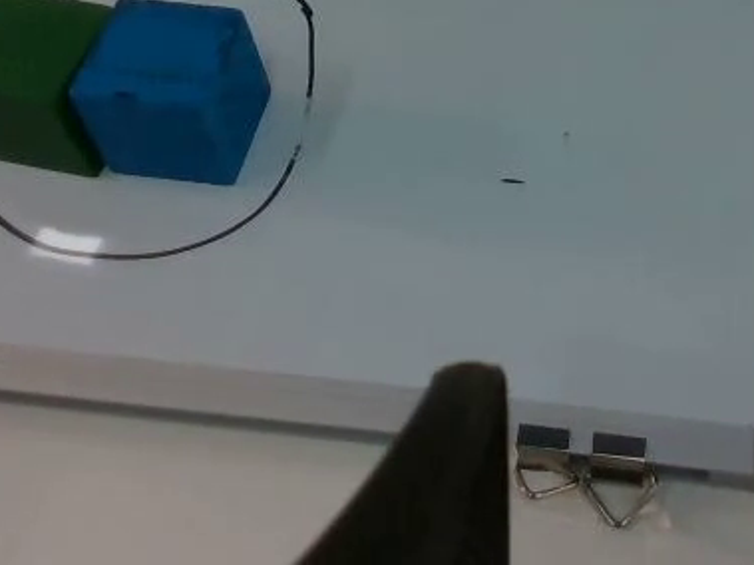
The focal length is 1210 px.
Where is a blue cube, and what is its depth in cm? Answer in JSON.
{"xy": [170, 92], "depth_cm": 42.8}
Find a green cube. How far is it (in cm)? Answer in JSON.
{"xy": [6, 76], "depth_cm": 43.8}
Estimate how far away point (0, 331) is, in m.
0.429
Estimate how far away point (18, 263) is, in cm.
44.7
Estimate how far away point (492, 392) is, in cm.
11.0
